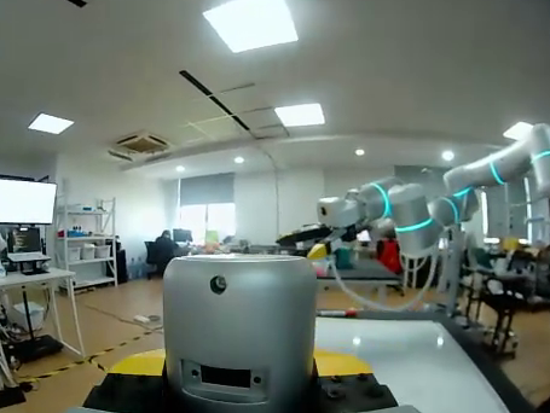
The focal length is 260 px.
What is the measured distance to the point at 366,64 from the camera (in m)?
2.160

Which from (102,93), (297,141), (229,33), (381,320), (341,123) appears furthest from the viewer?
(297,141)

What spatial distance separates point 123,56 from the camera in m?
1.744

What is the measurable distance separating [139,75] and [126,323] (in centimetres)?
272.6

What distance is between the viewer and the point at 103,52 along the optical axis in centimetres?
159.4

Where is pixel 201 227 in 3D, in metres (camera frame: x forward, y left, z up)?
(5.425, 1.607, -0.448)

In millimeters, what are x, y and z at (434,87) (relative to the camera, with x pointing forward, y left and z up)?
(2288, -1845, 1419)

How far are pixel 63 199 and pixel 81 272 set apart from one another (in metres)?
1.399

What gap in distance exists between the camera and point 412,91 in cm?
248.0

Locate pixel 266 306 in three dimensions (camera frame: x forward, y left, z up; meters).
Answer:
(0.071, 0.002, -0.029)

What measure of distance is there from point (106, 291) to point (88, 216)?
1.531 meters

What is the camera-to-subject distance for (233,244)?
521.6cm

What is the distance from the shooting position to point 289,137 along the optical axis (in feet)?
13.432

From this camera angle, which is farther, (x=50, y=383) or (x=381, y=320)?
(x=50, y=383)

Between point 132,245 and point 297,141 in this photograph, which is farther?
point 132,245

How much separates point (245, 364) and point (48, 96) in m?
3.360

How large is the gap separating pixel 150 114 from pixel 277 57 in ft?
6.100

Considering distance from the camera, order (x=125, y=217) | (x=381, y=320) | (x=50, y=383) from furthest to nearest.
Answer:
(x=125, y=217)
(x=50, y=383)
(x=381, y=320)

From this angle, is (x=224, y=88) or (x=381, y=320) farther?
(x=224, y=88)

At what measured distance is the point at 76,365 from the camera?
1224 millimetres

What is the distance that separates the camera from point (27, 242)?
133.3cm

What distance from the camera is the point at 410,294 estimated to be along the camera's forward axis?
11.899 ft

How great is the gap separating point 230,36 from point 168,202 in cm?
475.5
